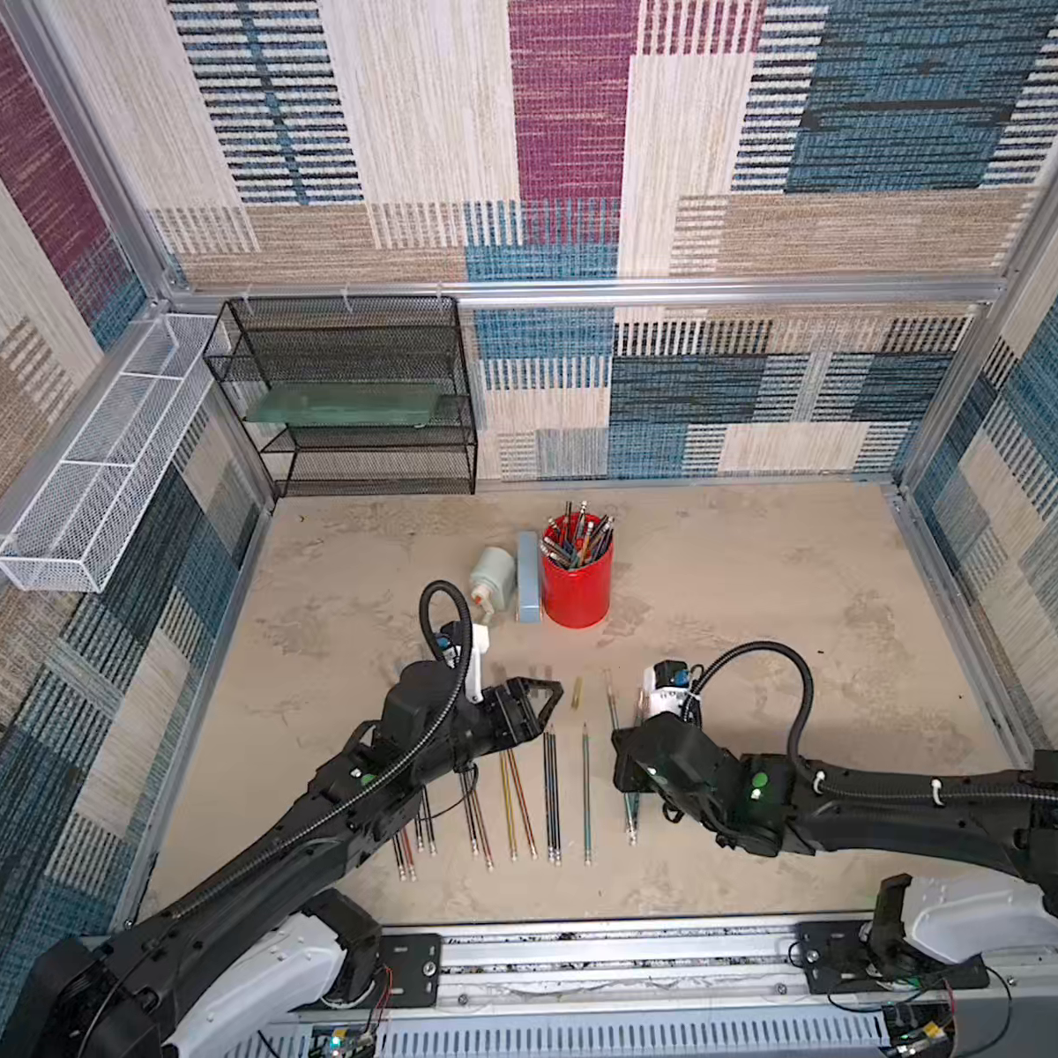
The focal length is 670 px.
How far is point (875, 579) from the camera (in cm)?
109.7
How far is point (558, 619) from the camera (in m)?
1.045
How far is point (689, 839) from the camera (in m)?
0.838
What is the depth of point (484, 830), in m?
0.846
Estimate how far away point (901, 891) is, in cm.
66.6
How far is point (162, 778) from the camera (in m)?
0.942
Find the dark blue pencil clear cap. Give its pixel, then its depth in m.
(548, 756), 0.906 m
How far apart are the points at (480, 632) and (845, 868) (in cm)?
53.4
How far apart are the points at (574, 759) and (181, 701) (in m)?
0.588
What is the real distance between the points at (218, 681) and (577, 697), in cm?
53.5
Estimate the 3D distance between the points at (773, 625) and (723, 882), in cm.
39.2
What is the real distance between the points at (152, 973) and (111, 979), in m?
0.022
